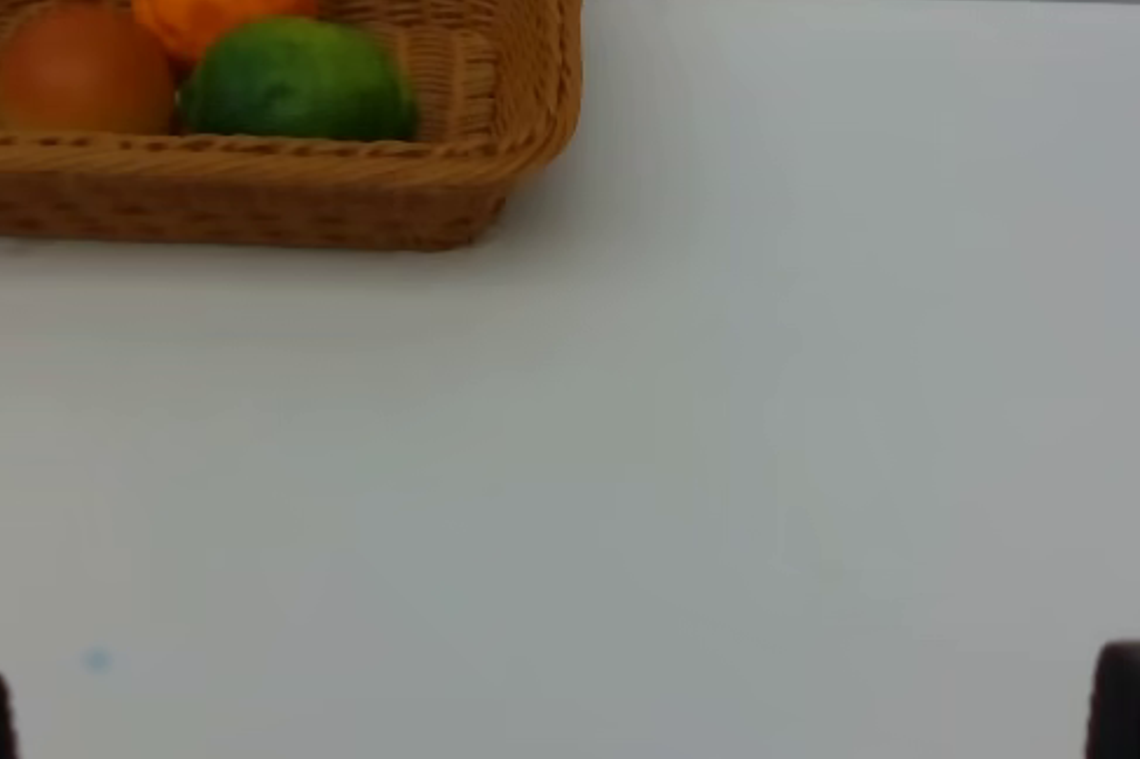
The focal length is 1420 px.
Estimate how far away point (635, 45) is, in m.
0.65
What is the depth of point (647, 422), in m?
0.50
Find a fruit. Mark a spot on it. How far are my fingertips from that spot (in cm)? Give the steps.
Where the fingertips would meet: at (540, 720), depth ≈ 12.0 cm
Fruit: at (289, 78), depth ≈ 51.4 cm
Ahead = object depth - fingertip depth = 51.4 - 12.0 = 39.4 cm
Right of the fingertips ≈ -8.2 cm
Down from the fingertips ≈ -13.3 cm
Straight-line distance = √(ahead² + right² + down²) = √(39.4² + (-8.2)² + (-13.3)²) = 42.4 cm
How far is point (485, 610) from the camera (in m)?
0.45
